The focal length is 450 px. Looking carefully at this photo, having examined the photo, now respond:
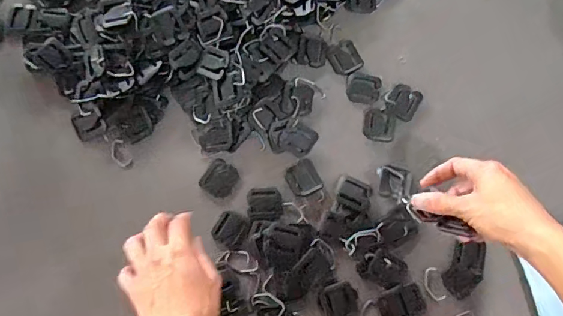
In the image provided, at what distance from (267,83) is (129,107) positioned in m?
0.16

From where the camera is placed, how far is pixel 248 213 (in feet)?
1.65

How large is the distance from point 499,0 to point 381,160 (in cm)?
25.3

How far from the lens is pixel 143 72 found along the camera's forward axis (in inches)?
20.20

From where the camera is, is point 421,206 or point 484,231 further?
point 421,206

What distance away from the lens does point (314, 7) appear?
0.54 metres

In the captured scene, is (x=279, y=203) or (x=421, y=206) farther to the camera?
(x=279, y=203)

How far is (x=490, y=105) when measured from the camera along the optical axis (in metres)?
0.54

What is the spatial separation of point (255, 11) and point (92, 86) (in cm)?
20.7

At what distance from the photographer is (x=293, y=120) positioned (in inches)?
20.26

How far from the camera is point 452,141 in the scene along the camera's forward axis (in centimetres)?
53.2

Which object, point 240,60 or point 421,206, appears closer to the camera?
point 421,206

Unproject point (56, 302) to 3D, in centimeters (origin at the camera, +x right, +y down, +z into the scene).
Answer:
(-25.7, 16.5, 51.7)

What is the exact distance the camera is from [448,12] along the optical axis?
0.56 meters

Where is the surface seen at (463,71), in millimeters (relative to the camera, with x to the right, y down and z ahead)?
(220, -105, 546)

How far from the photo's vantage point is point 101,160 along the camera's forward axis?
1.685 ft

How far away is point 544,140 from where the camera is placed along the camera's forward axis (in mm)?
534

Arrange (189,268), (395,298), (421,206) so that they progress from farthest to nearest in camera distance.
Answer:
(395,298) > (421,206) > (189,268)

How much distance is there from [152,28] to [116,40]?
43 millimetres

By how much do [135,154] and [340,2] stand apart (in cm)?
30.2

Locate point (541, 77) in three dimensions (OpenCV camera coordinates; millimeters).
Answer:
(308, -96, 535)

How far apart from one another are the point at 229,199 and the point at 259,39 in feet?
0.61

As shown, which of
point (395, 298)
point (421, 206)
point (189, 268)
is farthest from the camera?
point (395, 298)
